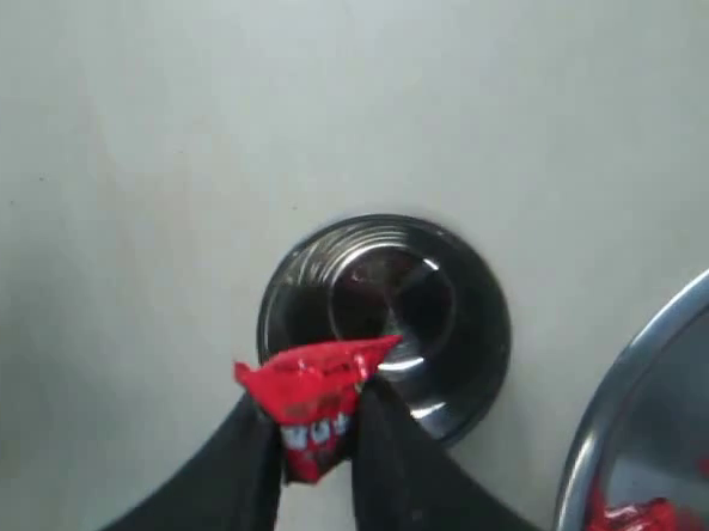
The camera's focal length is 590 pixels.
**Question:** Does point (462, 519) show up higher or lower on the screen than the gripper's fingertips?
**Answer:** Lower.

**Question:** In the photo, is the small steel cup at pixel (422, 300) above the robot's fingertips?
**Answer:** Yes.

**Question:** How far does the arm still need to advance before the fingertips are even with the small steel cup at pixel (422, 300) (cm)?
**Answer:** Approximately 10.1cm.

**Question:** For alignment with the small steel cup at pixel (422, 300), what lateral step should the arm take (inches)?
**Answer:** Right: 1.5in.

